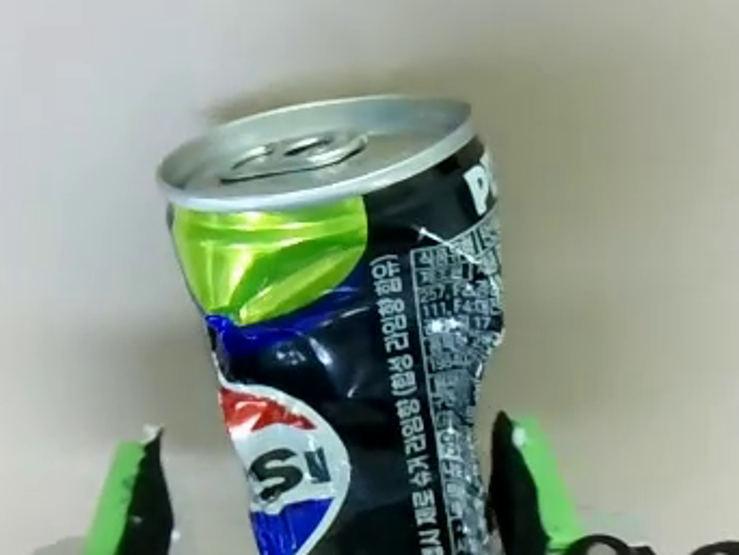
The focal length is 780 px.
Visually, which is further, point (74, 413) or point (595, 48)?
point (74, 413)

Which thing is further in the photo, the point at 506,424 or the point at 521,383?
the point at 521,383

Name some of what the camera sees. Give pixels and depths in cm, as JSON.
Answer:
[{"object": "dark Pepsi can", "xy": [353, 441], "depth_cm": 12.1}]

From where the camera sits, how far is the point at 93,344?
0.528 ft

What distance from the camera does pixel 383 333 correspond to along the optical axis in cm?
11.5

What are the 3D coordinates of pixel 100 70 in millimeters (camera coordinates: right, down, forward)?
(-50, -39, 139)

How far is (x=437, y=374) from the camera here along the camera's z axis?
0.120 meters

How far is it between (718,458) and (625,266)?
2.57 inches

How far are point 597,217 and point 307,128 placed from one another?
0.067 m

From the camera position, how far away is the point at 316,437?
121 millimetres

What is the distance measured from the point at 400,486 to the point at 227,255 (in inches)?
1.89

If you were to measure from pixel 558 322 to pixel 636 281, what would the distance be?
0.019m

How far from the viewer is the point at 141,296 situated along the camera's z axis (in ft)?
0.518

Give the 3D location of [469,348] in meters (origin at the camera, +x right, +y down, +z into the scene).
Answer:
(0.016, 0.011, 0.120)

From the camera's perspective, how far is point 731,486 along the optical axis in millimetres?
191

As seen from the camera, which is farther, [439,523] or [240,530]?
[240,530]

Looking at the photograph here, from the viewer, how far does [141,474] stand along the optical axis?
13.0cm

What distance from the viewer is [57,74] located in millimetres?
138
